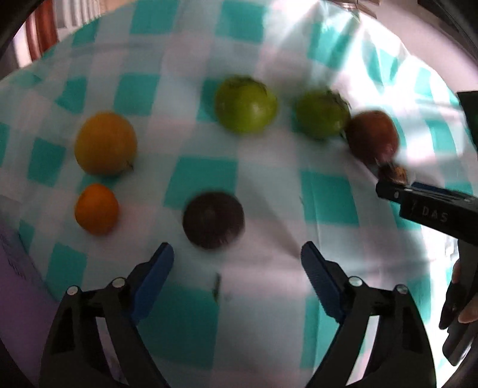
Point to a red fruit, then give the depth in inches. (373, 136), 5 inches
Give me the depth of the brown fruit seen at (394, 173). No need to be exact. 6 inches.
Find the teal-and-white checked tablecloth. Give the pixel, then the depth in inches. (206, 173), 6 inches
